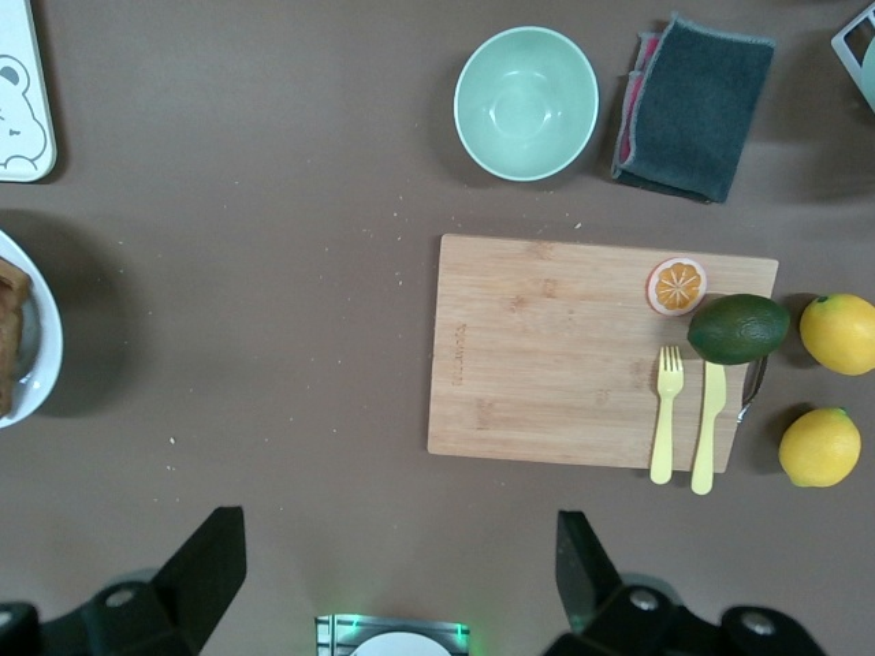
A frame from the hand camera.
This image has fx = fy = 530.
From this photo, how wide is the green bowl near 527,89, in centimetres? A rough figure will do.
12 cm
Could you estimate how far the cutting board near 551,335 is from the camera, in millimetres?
534 mm
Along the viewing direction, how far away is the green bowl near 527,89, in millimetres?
468 mm
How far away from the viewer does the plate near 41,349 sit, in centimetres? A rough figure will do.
53 cm
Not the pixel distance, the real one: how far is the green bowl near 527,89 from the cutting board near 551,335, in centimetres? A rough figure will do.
23 cm
